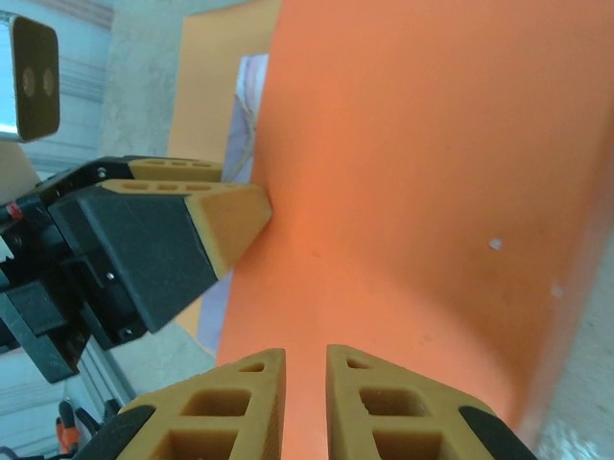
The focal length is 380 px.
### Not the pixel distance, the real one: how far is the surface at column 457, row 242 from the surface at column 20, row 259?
approximately 145 mm

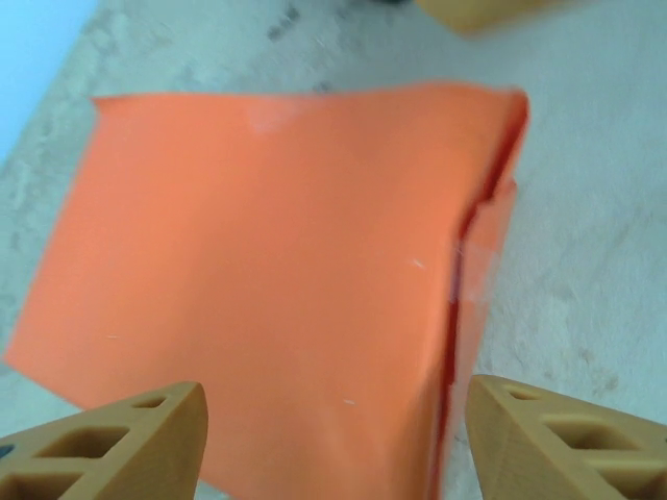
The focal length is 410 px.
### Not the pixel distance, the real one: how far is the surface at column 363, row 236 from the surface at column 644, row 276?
approximately 118 mm

